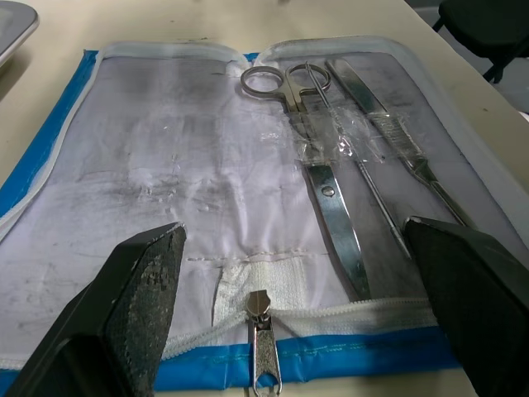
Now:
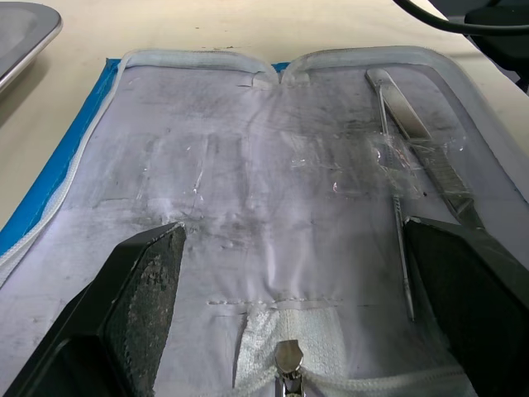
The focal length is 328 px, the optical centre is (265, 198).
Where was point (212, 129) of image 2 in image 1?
[188, 111]
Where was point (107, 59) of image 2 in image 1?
[85, 51]
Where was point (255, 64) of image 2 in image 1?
[228, 54]
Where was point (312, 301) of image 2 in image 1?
[281, 254]
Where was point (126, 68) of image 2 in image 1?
[104, 59]
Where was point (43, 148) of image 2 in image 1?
[25, 133]
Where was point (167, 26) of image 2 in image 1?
[142, 20]
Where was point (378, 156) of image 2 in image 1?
[340, 129]
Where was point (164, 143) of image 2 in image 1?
[143, 125]
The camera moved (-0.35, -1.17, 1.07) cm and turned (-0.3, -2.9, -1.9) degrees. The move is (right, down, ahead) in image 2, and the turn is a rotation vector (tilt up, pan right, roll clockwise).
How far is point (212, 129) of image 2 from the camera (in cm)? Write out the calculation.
In image 1: (188, 111)
Lens distortion: small
Without the rotation = (188, 111) rotated by (0.3, 2.9, 1.9) degrees = (208, 108)
Parallax in y = 108 − 129 = -21 px
Pixels from centre = 108 − 198 = -90 px
Depth = (focal length × move down − pixels from centre × move ahead) ÷ parallax = (328 × (-1.17) − (-90) × 1.07) ÷ (-21) = (-383.76 − (-96.3)) ÷ (-21) = -287.46 ÷ (-21) = 13.7 cm
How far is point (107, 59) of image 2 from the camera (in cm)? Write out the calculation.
In image 1: (85, 51)
Lens distortion: small
Without the rotation = (85, 51) rotated by (0.3, 2.9, 1.9) degrees = (110, 47)
Parallax in y = 47 − 59 = -12 px
Pixels from centre = 47 − 198 = -151 px
Depth = (focal length × move down − pixels from centre × move ahead) ÷ parallax = (328 × (-1.17) − (-151) × 1.07) ÷ (-12) = (-383.76 − (-161.57)) ÷ (-12) = -222.19 ÷ (-12) = 18.5 cm
